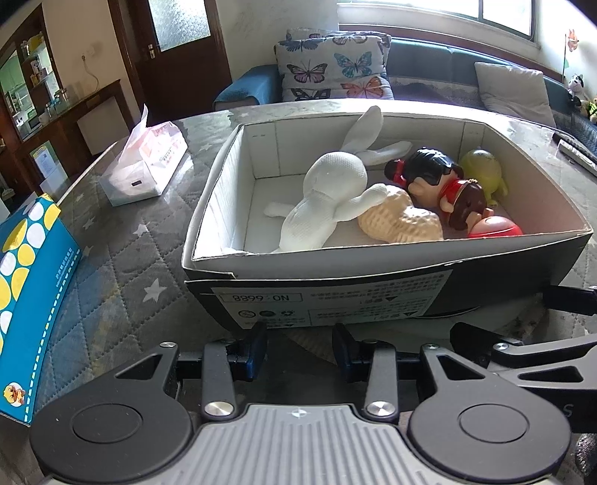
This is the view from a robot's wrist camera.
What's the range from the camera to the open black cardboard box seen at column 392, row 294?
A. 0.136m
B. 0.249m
A
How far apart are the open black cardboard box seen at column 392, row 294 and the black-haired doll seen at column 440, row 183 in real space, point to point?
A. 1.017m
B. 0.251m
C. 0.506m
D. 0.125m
D
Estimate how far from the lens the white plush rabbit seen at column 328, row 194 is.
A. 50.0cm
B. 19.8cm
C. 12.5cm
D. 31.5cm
B
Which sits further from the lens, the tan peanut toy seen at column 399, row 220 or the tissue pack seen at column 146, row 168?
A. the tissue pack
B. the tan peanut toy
A
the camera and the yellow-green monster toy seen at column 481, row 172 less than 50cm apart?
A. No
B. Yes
B
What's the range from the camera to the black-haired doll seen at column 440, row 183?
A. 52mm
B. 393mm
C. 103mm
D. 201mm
D
